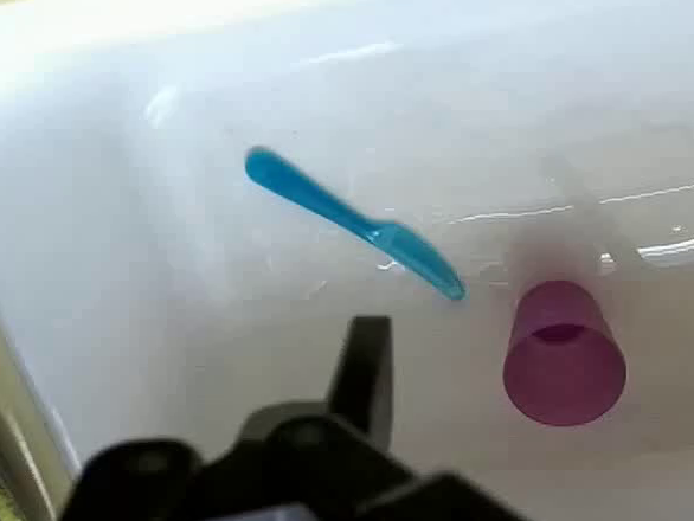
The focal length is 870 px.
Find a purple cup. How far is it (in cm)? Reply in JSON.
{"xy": [565, 347], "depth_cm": 55.0}
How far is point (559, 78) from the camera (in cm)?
54.7
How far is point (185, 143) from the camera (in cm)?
57.1
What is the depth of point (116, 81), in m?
0.542
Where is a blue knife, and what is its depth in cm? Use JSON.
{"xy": [349, 223], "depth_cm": 59.1}
